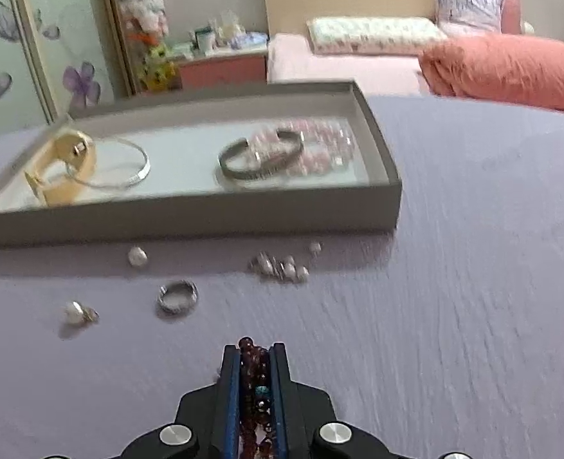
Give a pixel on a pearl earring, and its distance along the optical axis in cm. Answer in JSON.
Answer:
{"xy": [79, 315], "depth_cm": 19.9}

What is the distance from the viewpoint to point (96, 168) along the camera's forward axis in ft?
1.142

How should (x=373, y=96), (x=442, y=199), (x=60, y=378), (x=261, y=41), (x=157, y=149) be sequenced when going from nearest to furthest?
(x=60, y=378)
(x=442, y=199)
(x=157, y=149)
(x=373, y=96)
(x=261, y=41)

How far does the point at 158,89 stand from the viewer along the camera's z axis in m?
2.082

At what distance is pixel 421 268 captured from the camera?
22.0cm

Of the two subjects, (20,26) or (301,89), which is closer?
(301,89)

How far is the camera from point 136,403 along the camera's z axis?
0.160 metres

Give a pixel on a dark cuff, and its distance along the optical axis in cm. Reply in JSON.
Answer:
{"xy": [261, 159], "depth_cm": 31.1}

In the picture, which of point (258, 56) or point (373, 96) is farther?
point (258, 56)

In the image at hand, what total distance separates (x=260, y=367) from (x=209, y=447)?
45 mm

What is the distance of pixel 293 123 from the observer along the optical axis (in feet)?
1.163

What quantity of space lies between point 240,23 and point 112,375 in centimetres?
226.3

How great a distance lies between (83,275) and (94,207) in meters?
0.045

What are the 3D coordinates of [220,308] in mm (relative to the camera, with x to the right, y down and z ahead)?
(-32, 42, 205)

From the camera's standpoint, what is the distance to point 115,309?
20.8 centimetres

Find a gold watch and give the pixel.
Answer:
[64, 174]

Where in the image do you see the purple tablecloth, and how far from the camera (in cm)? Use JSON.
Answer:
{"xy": [513, 290], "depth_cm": 19.9}

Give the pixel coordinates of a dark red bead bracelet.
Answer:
(256, 405)

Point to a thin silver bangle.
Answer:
(120, 167)

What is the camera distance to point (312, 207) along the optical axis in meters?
0.234

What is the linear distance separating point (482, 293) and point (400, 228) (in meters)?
0.070

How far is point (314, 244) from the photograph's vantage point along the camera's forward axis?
0.236 meters

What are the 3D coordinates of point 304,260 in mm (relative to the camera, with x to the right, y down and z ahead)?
(13, 18, 231)
